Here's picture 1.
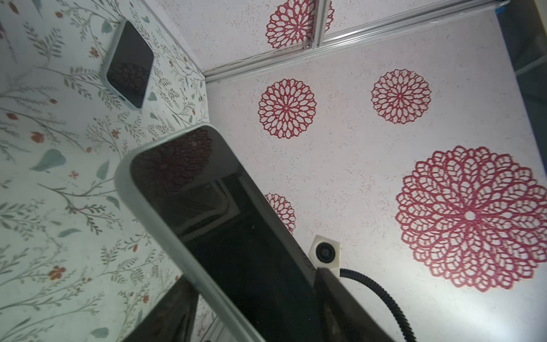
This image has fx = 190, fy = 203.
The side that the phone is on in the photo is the left.
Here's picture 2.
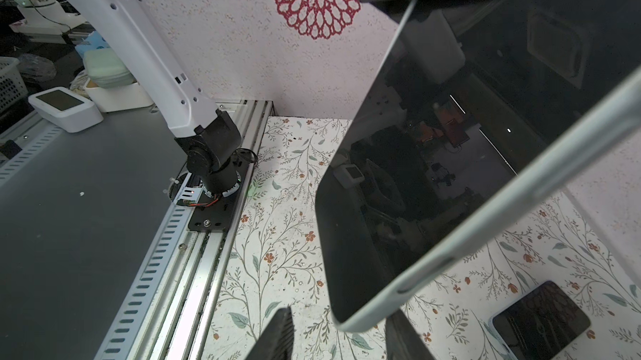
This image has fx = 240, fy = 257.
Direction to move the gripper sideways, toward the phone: right.
